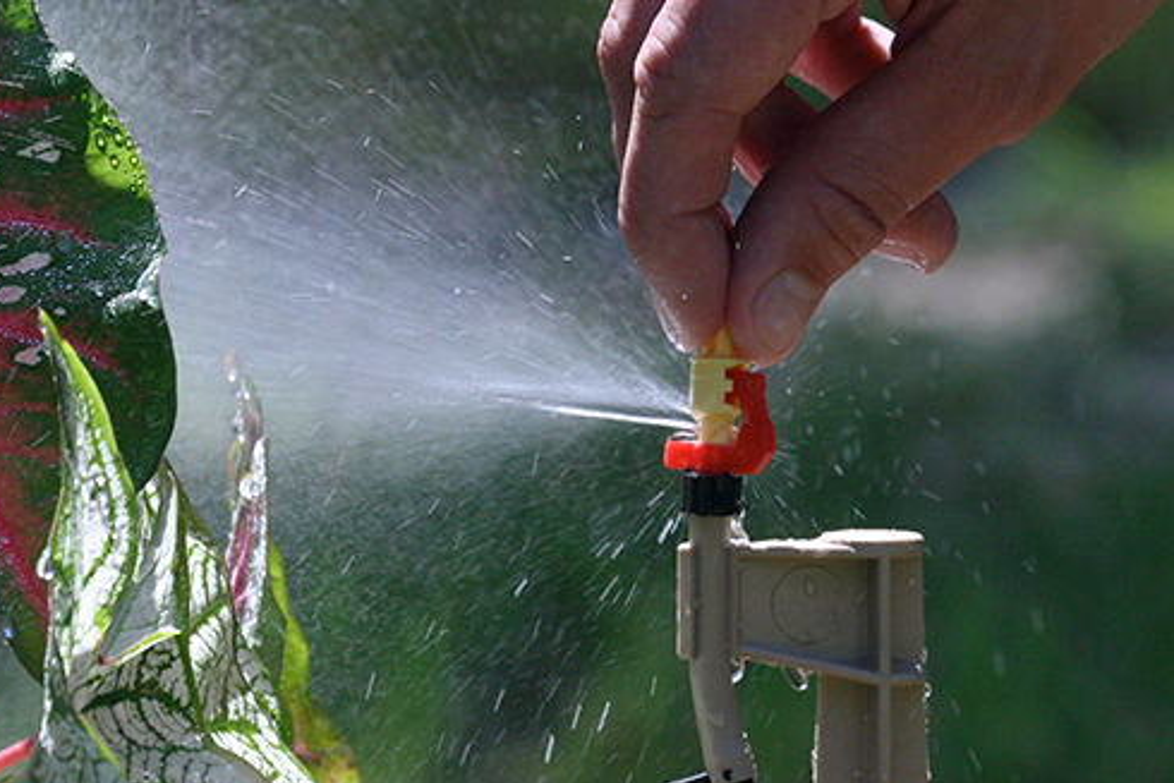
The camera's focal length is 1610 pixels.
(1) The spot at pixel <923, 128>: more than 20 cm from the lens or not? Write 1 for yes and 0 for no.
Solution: 1
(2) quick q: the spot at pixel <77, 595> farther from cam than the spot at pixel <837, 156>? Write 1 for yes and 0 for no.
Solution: 0
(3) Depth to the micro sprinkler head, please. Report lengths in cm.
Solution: 26 cm or so.
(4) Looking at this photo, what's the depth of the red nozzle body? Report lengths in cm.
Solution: Depth: 26 cm.
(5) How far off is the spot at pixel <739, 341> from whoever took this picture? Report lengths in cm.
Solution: 26 cm.
